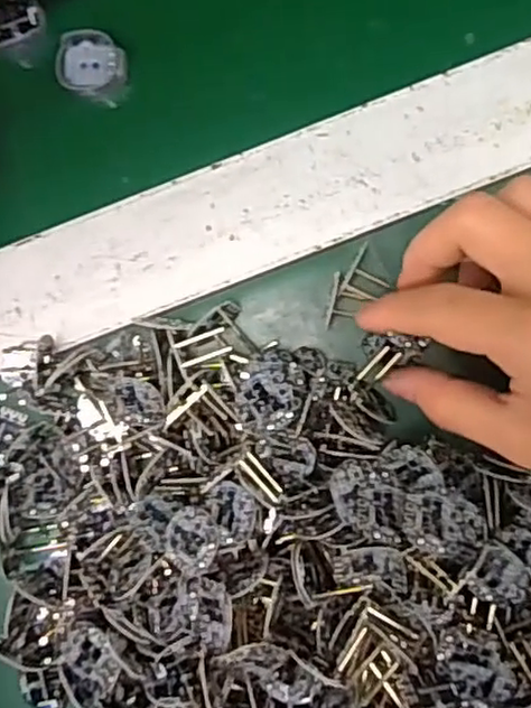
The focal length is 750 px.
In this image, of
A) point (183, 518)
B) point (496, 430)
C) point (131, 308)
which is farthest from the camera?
point (131, 308)

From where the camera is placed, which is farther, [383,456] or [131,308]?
[131,308]

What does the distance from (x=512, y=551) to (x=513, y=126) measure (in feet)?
0.55

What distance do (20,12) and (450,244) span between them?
0.21 metres

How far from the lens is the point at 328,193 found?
30.9 centimetres

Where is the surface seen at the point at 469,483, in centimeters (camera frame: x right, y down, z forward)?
(8.0, 5.0, 29.1)

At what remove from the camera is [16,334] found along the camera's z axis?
0.32 m

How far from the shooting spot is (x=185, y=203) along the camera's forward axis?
0.31 meters

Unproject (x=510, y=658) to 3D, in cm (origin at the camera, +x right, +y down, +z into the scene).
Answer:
(9.2, 11.3, 28.1)

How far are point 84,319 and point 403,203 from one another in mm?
142

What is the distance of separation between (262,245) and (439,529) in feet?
0.43

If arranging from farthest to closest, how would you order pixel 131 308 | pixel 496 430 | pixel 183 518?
pixel 131 308, pixel 183 518, pixel 496 430

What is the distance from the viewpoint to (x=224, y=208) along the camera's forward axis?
313mm

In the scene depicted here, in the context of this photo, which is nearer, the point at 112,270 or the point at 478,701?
the point at 478,701

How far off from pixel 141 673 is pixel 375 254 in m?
0.19

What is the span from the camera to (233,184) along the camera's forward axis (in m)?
0.31

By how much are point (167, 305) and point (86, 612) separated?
12.6cm

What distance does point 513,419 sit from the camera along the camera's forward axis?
0.26 metres

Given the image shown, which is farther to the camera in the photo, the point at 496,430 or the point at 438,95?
the point at 438,95

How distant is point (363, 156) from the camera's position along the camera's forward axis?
0.31 metres

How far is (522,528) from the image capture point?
11.01 inches

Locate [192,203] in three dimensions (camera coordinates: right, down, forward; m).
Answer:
(-0.031, -0.063, 0.314)

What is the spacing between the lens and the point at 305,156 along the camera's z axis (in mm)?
309
